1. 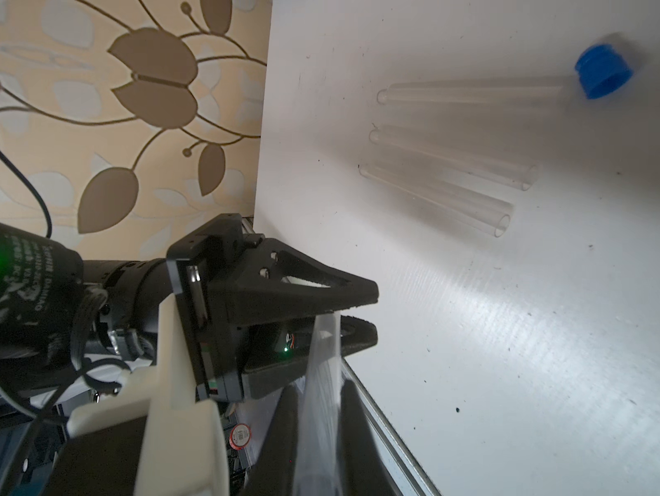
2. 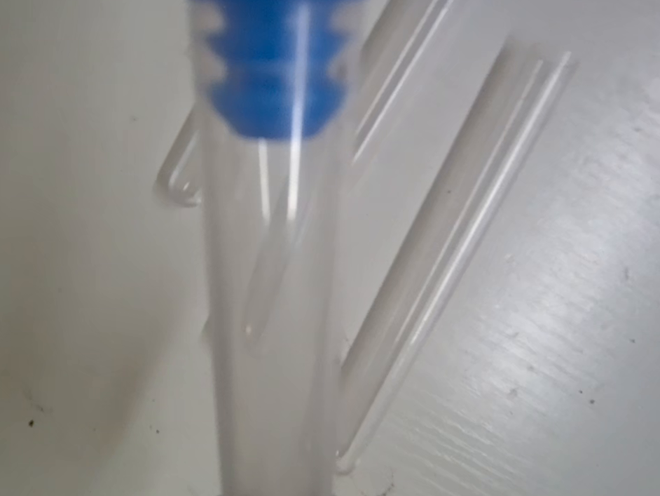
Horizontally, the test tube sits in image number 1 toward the right.
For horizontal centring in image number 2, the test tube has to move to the left.
